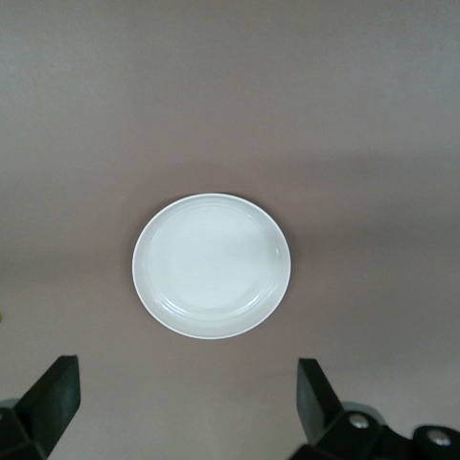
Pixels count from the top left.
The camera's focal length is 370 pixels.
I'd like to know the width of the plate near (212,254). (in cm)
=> roughly 19.8 cm
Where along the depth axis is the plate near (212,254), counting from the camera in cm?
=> roughly 47.8 cm
